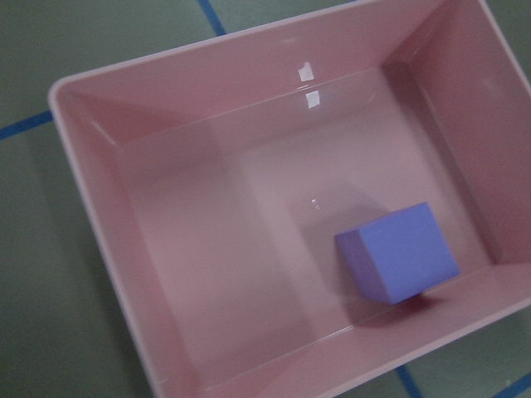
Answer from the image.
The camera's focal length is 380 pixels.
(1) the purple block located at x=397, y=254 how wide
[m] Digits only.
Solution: 0.078
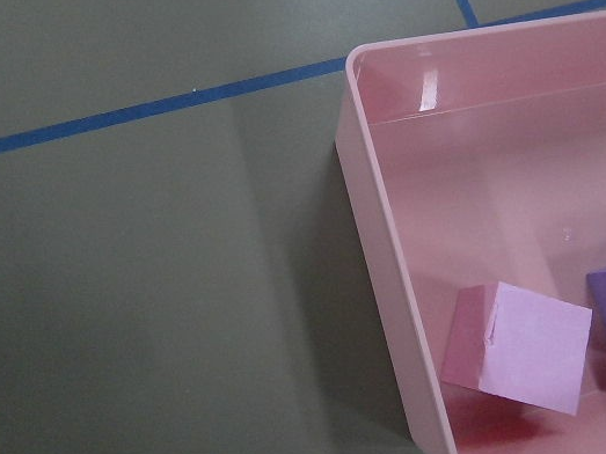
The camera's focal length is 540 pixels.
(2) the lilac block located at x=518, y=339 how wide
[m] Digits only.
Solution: 0.082
